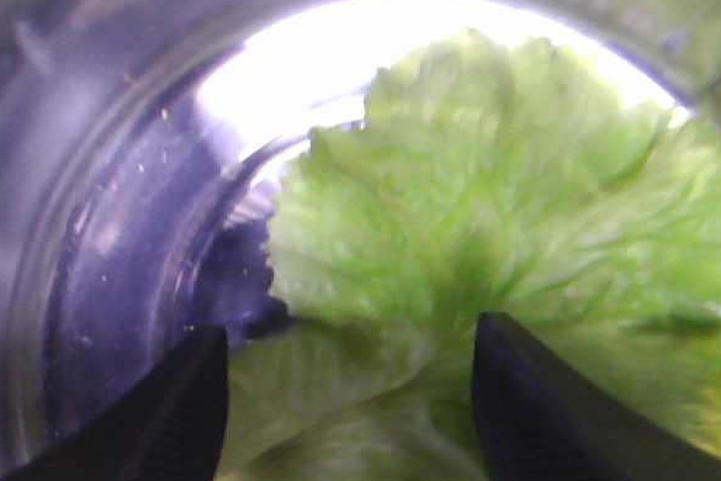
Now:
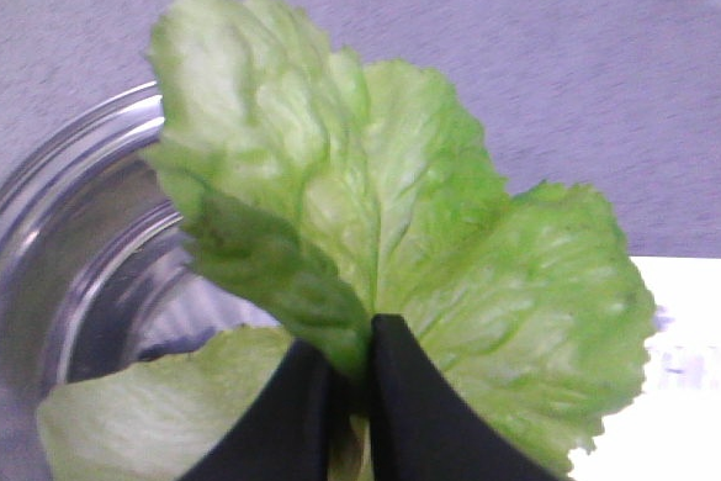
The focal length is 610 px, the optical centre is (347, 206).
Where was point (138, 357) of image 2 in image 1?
[165, 338]
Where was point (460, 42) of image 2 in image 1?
out of view
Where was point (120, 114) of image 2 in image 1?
out of view
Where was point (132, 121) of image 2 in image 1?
out of view
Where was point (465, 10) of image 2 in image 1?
out of view
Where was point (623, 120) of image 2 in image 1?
out of view
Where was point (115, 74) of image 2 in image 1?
out of view
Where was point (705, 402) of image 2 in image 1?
out of view
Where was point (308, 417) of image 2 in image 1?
on the gripper
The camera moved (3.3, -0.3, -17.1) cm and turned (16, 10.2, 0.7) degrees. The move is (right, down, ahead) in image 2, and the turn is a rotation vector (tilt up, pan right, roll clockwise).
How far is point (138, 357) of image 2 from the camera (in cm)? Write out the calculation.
In image 1: (165, 338)
Lens distortion: small
Without the rotation = (165, 338) rotated by (-16, -10.2, -0.7) degrees = (11, 557)
Disparity in y = 557 − 357 = 200 px
Pixels from centre = 557 − 206 = 351 px
Depth = (focal length × move down − pixels from centre × move ahead) ÷ disparity = (610 × (-0.3) − 351 × (-17.1)) ÷ 200 = (-183 − (-6002.1)) ÷ 200 = 5819.1 ÷ 200 = 29.1 cm
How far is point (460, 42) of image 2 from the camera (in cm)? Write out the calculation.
In image 1: out of view, so can't triangulate
Estimated depth ≈ 49.3 cm
